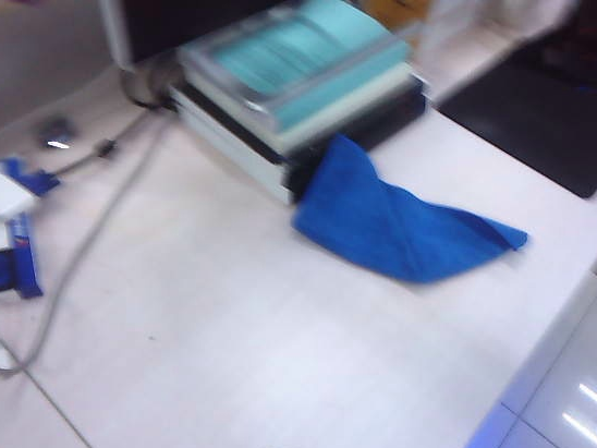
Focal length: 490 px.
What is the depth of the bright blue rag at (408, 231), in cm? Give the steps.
Real span ≈ 22.1 cm
Opposite edges: (311, 180), (475, 266)
Span in the image = √((475 − 311)² + (266 − 180)²) = 185 px
Distance = focal length × real span / span in the image = 490 × 22.1 / 185 = 58.5 cm
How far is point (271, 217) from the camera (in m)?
0.600
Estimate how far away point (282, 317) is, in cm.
52.1
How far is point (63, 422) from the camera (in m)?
0.435
